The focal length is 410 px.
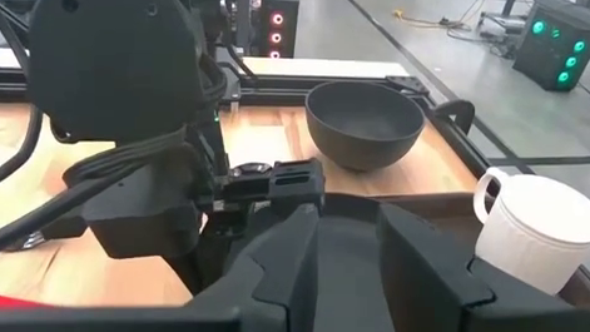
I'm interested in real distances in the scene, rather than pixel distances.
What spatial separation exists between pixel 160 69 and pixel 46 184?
0.35 meters

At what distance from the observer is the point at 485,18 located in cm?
375.9

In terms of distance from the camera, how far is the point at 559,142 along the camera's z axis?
2.31 m

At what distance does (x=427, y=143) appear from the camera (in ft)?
1.90

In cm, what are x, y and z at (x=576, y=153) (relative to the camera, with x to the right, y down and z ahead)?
(162.0, -7.2, 223.2)

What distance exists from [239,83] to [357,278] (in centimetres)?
36.2

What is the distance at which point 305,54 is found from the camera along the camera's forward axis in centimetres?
292.7

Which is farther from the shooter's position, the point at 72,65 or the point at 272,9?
the point at 272,9

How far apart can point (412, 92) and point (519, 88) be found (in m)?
2.68

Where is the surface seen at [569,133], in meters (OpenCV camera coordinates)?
(1.703, -0.202, 2.412)

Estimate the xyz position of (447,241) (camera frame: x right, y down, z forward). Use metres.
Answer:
(0.030, 0.015, 0.079)

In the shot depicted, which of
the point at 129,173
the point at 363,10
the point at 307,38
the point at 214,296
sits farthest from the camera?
the point at 363,10

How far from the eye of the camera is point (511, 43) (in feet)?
11.02

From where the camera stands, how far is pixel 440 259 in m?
0.07

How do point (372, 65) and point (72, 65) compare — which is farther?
point (372, 65)

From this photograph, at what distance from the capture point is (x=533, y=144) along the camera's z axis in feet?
7.41

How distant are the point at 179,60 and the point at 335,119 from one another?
1.302 ft

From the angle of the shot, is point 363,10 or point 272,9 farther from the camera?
point 363,10

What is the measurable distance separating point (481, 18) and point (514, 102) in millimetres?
1522

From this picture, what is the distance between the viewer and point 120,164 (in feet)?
0.60

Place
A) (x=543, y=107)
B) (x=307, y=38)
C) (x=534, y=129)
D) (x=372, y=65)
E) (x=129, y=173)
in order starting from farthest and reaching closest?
1. (x=307, y=38)
2. (x=543, y=107)
3. (x=534, y=129)
4. (x=372, y=65)
5. (x=129, y=173)

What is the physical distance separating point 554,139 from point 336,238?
2.44 m

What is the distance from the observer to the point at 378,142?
17.38 inches
